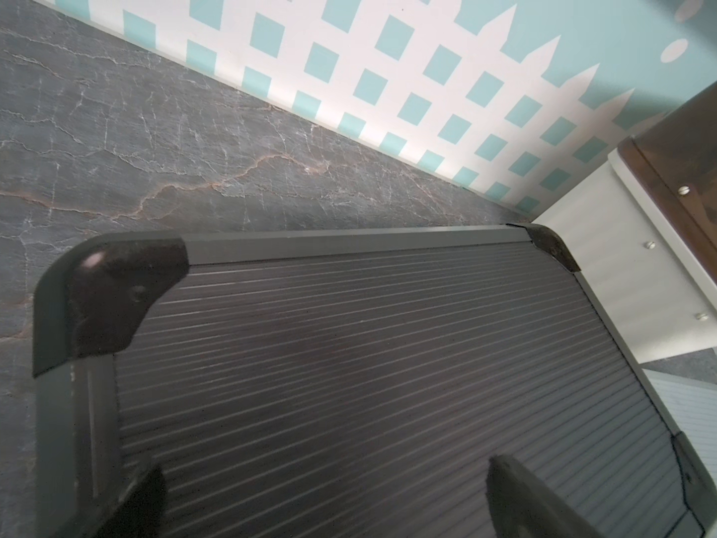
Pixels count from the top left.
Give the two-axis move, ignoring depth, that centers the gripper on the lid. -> 12.1 in right, 2.1 in up
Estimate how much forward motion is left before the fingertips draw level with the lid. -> 8.4 in
